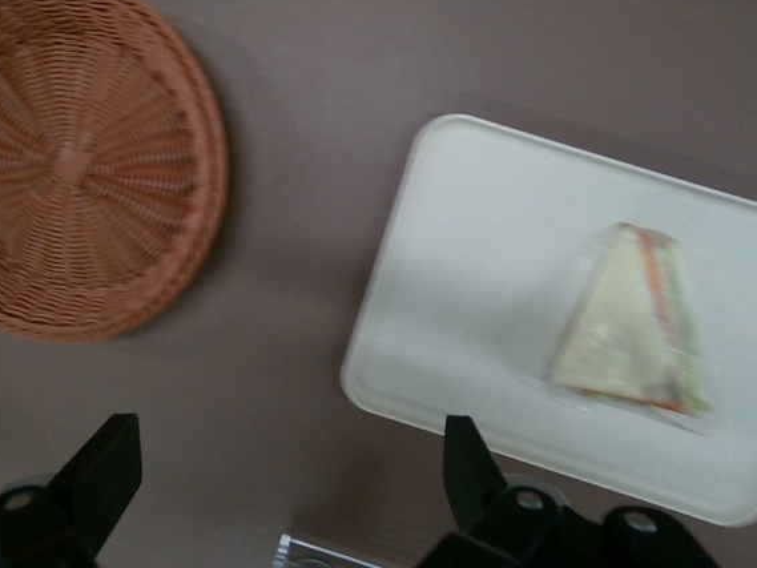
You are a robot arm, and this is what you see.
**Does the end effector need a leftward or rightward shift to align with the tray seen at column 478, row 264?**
right

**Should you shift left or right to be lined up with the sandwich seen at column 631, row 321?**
right

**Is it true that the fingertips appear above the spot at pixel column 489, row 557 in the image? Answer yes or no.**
yes

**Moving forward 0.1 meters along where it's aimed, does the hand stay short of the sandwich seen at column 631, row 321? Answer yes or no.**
yes

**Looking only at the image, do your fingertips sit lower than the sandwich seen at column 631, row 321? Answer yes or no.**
yes

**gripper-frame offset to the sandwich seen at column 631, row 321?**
10.3 inches right, 1.8 inches down, 10.2 inches forward

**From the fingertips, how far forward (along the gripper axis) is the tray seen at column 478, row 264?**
10.7 inches

